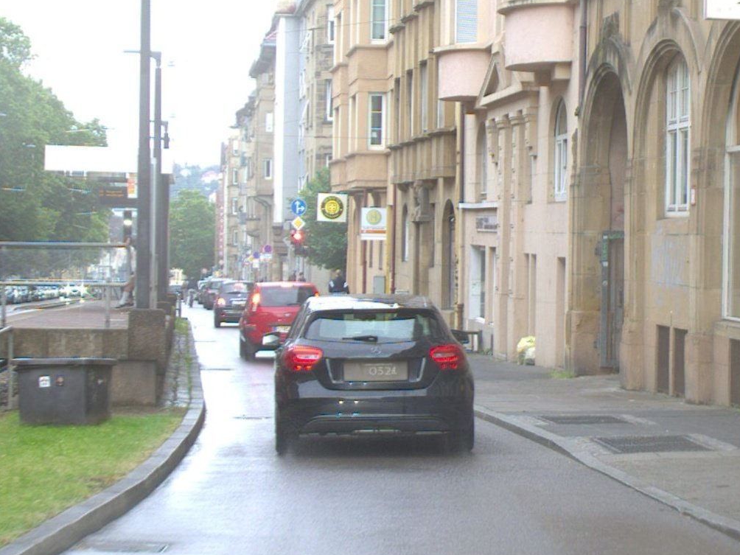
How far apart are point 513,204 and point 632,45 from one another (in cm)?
1410

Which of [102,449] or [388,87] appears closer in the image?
[102,449]

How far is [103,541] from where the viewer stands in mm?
14594

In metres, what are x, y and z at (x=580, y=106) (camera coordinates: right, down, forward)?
(3.51, -2.83, 42.18)

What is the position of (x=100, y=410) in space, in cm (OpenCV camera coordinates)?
(-262, 129, 2451)

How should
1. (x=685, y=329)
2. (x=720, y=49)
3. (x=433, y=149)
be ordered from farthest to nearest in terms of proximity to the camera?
(x=433, y=149)
(x=685, y=329)
(x=720, y=49)

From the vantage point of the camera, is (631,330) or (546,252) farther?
(546,252)

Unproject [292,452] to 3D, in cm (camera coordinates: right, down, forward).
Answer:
(-67, 150, 2189)

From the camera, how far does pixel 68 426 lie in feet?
80.1

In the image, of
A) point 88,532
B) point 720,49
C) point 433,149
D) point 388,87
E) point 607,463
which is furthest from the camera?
point 388,87

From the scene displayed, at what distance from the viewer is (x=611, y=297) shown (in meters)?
38.1

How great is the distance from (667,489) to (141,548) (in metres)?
5.37

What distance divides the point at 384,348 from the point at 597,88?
62.4 ft

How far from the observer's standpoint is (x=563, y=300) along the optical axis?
43013 millimetres

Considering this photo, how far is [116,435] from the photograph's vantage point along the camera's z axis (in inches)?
924

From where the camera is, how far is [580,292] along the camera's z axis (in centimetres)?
4151

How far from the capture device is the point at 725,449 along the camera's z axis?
22.0 meters

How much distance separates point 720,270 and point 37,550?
17116 millimetres

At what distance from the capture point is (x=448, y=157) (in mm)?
60774

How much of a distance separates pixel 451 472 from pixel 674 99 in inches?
506

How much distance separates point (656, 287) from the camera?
3364 cm

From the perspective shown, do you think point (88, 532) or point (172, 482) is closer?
point (88, 532)

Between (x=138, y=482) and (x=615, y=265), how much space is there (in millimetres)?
20451
